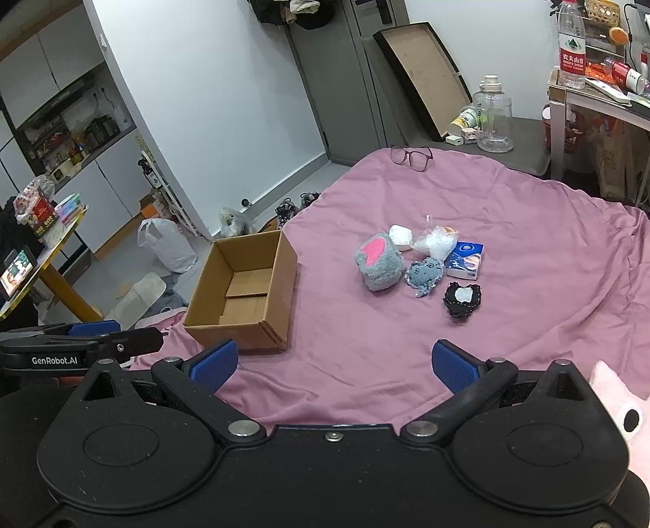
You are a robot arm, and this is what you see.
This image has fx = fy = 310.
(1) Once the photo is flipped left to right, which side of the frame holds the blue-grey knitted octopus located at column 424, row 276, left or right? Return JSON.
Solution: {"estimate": "left"}
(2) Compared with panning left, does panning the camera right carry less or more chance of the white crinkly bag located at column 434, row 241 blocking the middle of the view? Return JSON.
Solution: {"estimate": "more"}
